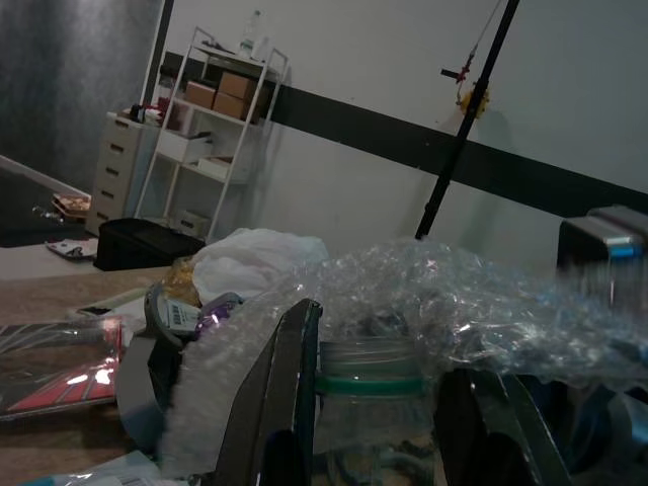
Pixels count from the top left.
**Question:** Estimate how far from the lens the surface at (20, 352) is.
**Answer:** The surface at (20, 352) has a depth from the camera of 14.7 in.

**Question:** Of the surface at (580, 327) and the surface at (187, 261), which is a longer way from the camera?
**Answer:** Of the two, the surface at (580, 327) and the surface at (187, 261), the farther is the surface at (187, 261).

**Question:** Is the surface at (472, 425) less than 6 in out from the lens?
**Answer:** Yep

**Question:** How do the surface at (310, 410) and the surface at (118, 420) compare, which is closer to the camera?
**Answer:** Looking at the surface at (310, 410) and the surface at (118, 420), what sits nearer the lens is the surface at (310, 410).

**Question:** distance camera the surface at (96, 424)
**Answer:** From the lens, the surface at (96, 424) is about 14.1 in away.

